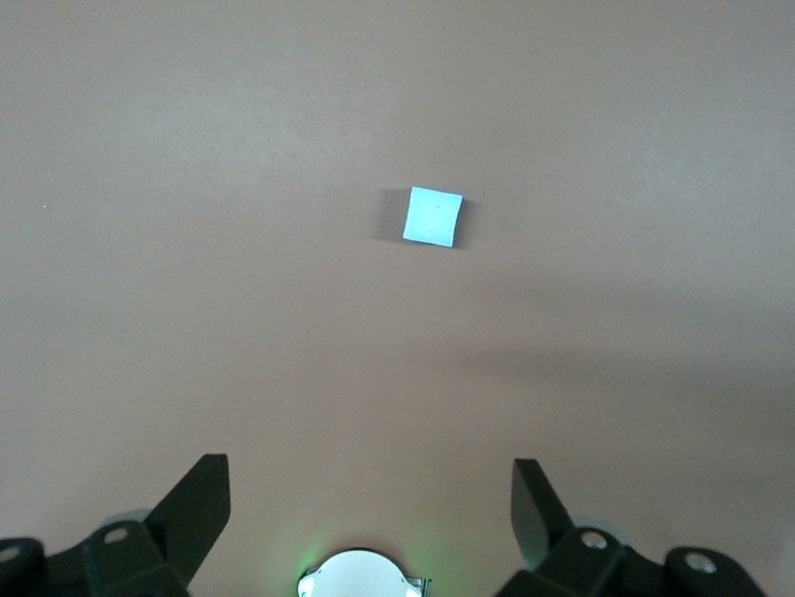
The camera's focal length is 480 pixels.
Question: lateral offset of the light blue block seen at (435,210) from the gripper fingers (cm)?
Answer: 4.9 centimeters right.

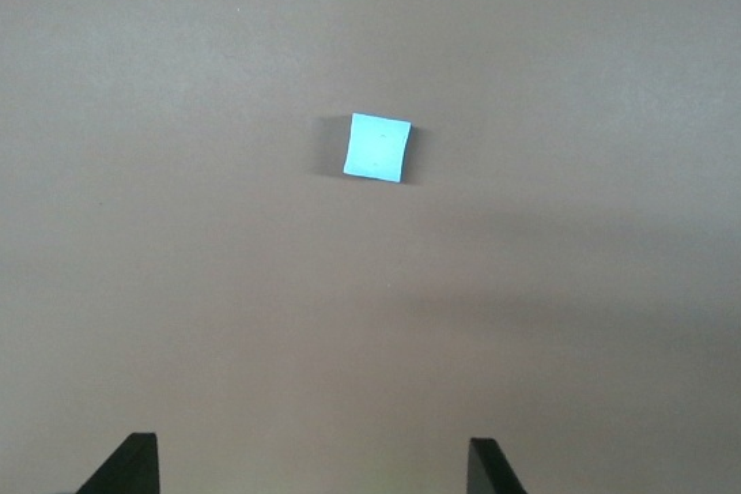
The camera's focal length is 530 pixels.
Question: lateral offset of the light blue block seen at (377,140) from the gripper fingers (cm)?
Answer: 4.1 centimeters right.

